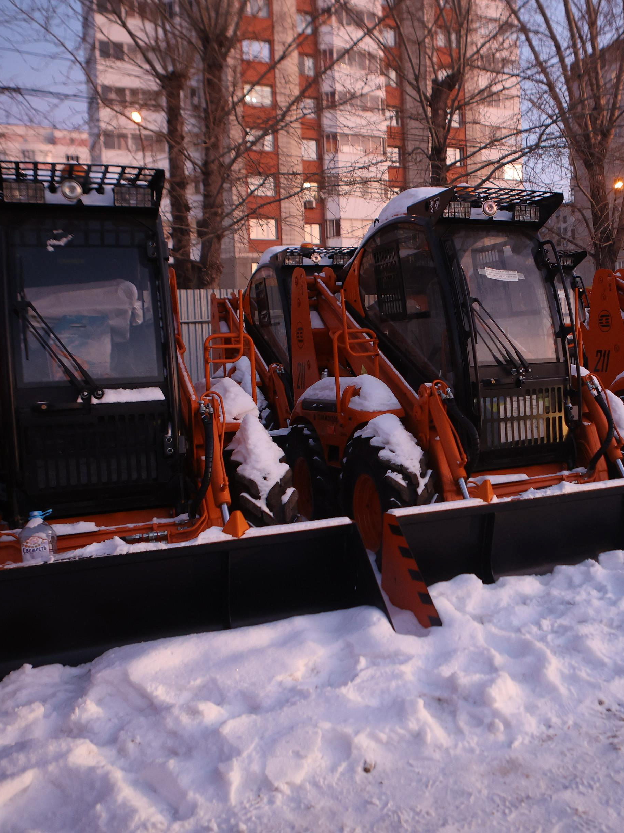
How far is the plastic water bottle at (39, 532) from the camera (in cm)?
415.6
